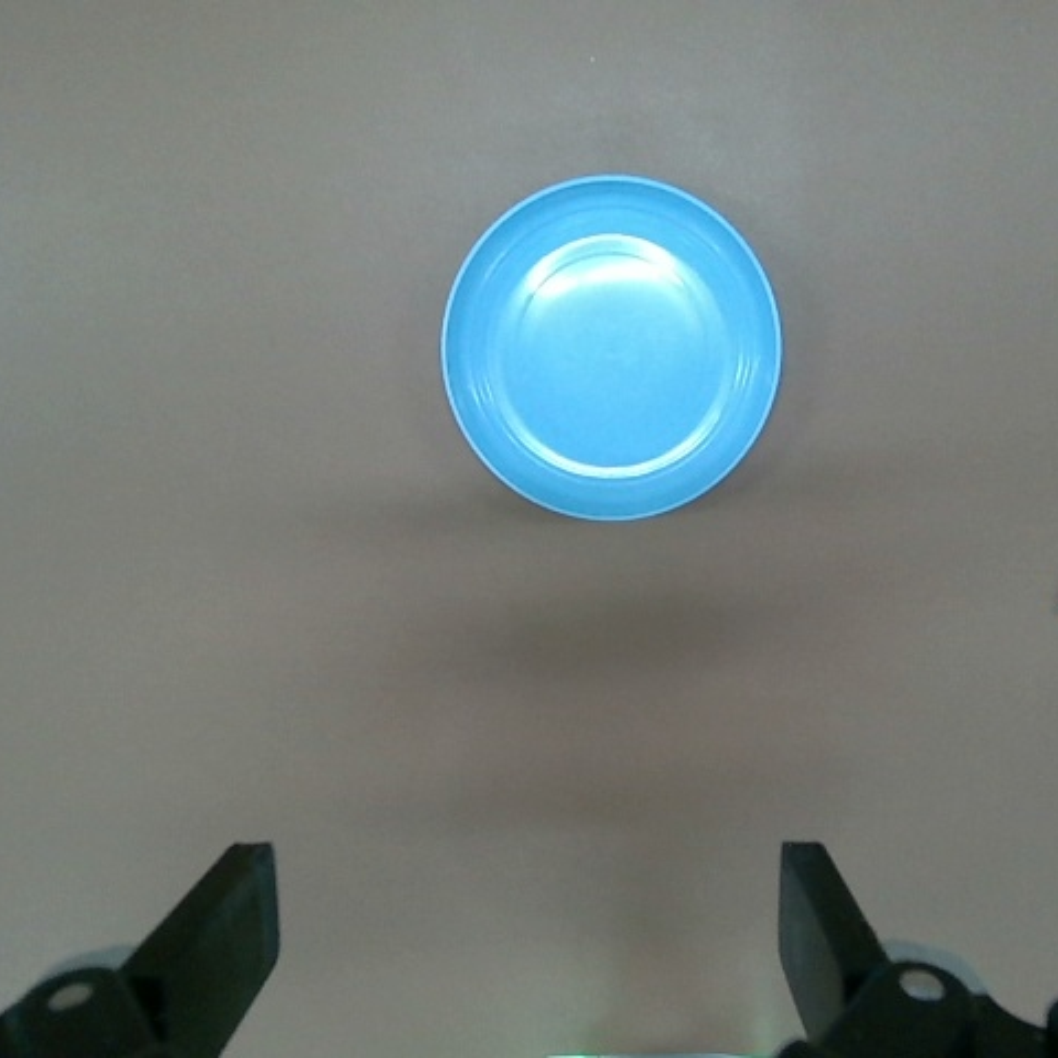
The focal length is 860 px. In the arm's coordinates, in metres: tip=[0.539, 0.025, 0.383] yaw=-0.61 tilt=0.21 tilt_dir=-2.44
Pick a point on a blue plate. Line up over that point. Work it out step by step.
Blue plate: pixel (613, 342)
Spot straight below the gripper: (599, 463)
Gap right in the picture: about 0.009 m
Gap up in the picture: about 0.072 m
Picture right, in the arm's axes = (cos(yaw), sin(yaw)) = (cos(-0.61), sin(-0.61)) = (0.820, -0.573)
Picture up, in the arm's axes = (-sin(yaw), cos(yaw)) = (0.573, 0.820)
Move = gap right * picture right + gap up * picture up = 0.009 * (0.820, -0.573) + 0.072 * (0.573, 0.820) = (0.049, 0.054) m
New position = tip + move = (0.539, 0.025) + (0.049, 0.054) = (0.588, 0.079) m
Length of the move = sqrt(0.049^2 + 0.054^2) = 0.073 m
Lined up before moving (within 0.02 m)? 0.073 >= 0.02, so no
